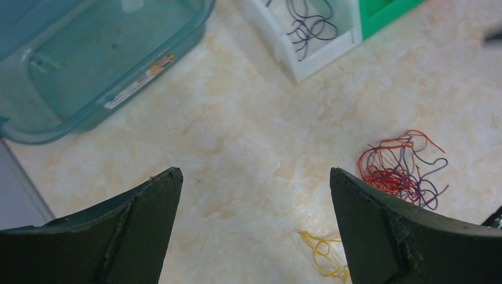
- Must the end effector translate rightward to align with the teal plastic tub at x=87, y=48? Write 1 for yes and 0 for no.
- 0
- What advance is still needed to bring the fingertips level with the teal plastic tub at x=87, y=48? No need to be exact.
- 33 centimetres along the approach axis.
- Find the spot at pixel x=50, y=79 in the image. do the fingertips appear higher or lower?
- In the image, the fingertips appear lower than the spot at pixel x=50, y=79.
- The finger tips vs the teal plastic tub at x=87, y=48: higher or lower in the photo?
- In the photo, the finger tips appear lower than the teal plastic tub at x=87, y=48.
